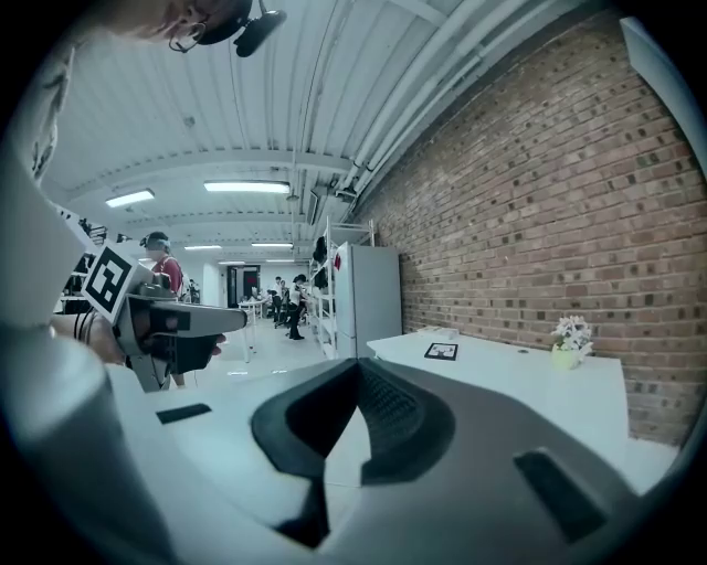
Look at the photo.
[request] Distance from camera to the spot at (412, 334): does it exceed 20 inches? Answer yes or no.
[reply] Yes
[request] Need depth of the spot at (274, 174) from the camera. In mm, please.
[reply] 2189 millimeters
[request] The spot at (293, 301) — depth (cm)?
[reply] 352.4 centimeters
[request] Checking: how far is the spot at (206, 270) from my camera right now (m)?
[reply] 3.667 meters
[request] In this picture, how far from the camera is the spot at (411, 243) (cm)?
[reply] 154.9 centimeters
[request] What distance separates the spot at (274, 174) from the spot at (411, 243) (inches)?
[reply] 91.1 inches
